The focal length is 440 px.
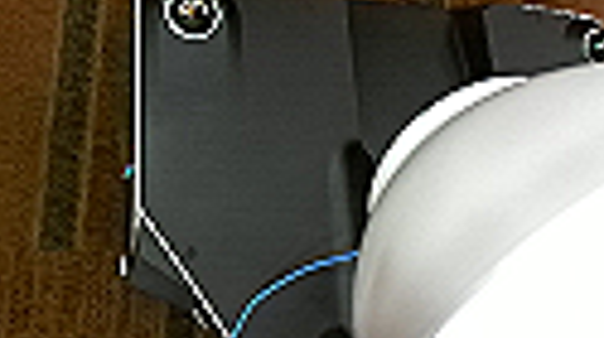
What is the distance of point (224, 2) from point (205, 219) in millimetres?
231

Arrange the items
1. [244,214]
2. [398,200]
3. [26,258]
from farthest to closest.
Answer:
[26,258]
[244,214]
[398,200]

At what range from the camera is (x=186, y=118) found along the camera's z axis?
1.435 ft

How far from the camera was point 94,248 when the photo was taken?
0.673 meters

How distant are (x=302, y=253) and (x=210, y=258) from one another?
9.0 cm

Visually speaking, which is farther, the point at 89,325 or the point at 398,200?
the point at 89,325

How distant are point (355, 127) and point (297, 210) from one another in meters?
0.112

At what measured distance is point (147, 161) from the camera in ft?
1.343

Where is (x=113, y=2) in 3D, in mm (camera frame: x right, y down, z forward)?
(-304, -270, 696)

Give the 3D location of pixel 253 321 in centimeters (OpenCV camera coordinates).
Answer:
(-4.4, 13.9, 40.2)

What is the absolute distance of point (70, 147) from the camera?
0.668m

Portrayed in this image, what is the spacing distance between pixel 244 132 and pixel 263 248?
11.9cm

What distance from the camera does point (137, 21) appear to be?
1.396ft

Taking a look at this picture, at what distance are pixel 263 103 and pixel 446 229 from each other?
36.4cm

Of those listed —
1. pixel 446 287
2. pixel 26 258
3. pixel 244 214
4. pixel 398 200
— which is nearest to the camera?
pixel 446 287

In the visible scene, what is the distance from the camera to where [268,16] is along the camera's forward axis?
0.475 m

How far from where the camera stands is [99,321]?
2.202 ft

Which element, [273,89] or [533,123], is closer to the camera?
[533,123]

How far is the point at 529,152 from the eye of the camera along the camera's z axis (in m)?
0.112

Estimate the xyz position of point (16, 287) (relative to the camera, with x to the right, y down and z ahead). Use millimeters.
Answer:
(-419, 174, 639)

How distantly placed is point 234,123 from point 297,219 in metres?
0.118

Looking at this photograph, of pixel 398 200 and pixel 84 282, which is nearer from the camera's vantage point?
pixel 398 200

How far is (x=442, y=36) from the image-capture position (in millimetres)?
599
